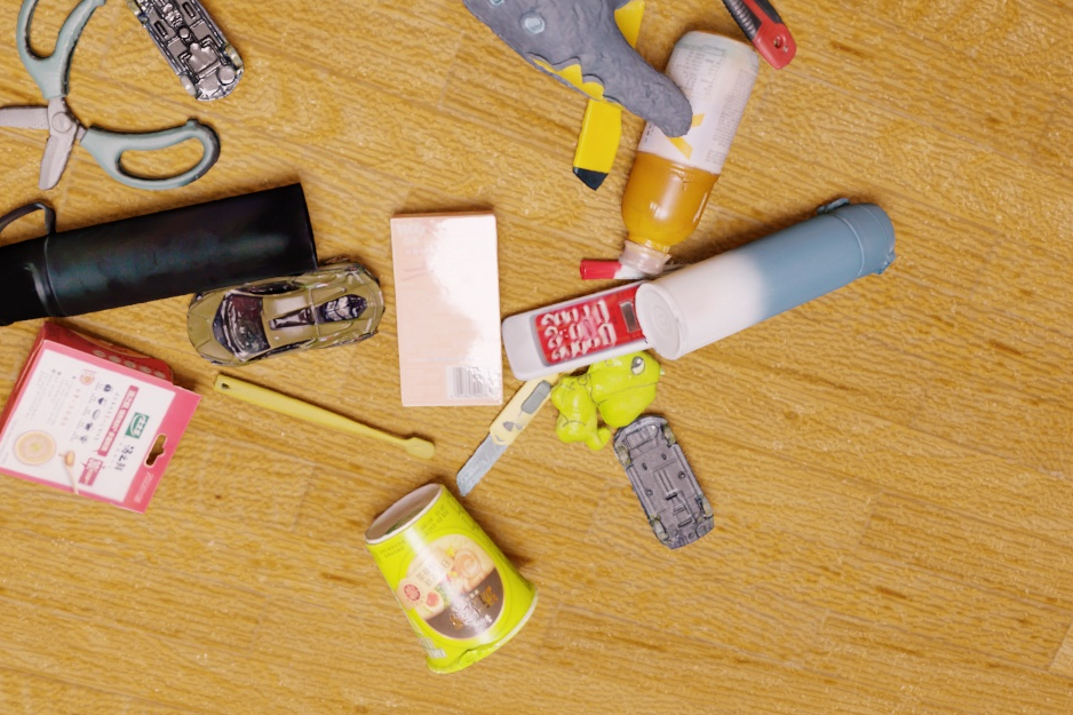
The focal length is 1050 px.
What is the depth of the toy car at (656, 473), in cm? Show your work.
Edge pixels: (633, 421), (693, 542)
Physical size parallel to the image plane ≈ 11.7 cm
Apparent size = √((693 - 633)² + (542 - 421)²) = 135 px
Distance = focal length × physical size / apparent size = 1050 × 11.7 / 135 = 91.0 cm
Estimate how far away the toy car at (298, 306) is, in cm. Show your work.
Edge pixels: (188, 338), (382, 293)
Physical size parallel to the image plane ≈ 15.8 cm
Apparent size = √((382 - 188)² + (338 - 293)²) = 199 px
Distance = focal length × physical size / apparent size = 1050 × 15.8 / 199 = 83.4 cm
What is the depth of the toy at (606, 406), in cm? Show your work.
Edge pixels: (557, 416), (663, 372)
Physical size parallel to the image plane ≈ 9.7 cm
Apparent size = √((663 - 557)² + (416 - 372)²) = 115 px
Distance = focal length × physical size / apparent size = 1050 × 9.7 / 115 = 88.6 cm
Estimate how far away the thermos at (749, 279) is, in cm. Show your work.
Edge pixels: (642, 329), (893, 225)
Physical size parallel to the image plane ≈ 21.8 cm
Apparent size = √((893 - 642)² + (329 - 225)²) = 272 px
Distance = focal length × physical size / apparent size = 1050 × 21.8 / 272 = 84.2 cm
